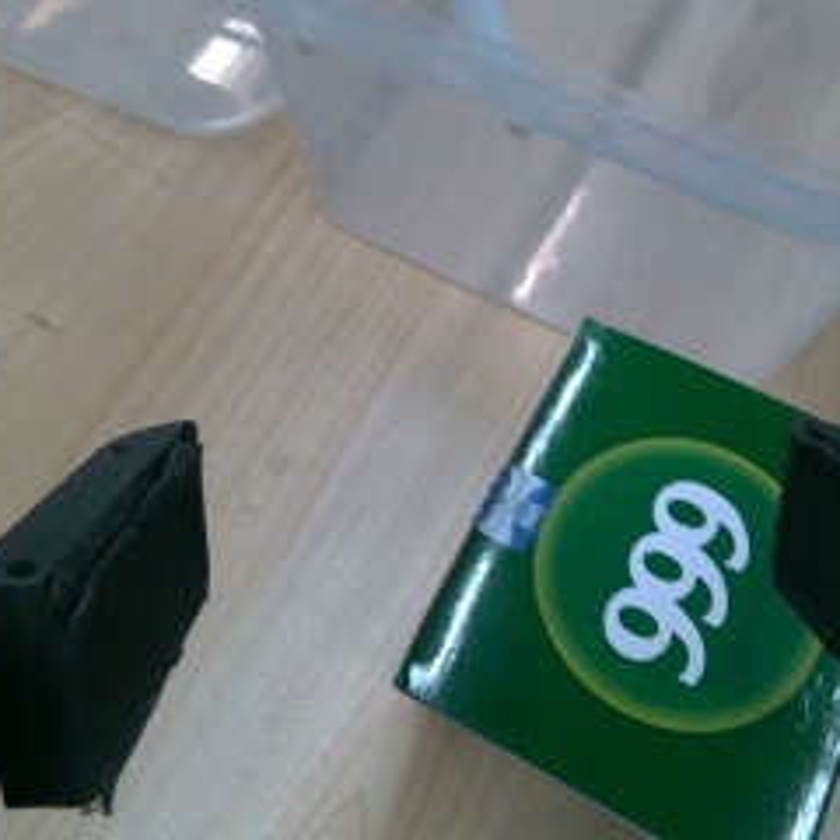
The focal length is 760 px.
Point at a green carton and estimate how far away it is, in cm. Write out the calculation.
Location: (617, 652)
Edges: (587, 792), (782, 404)
Span in the image = √((782 − 587)² + (792 − 404)²) = 434 px
Real span ≈ 8.4 cm
Depth = focal length × real span / span in the image = 760 × 8.4 / 434 = 14.7 cm
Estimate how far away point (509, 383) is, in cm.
24.4
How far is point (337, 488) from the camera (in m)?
0.233
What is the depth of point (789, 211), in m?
0.149
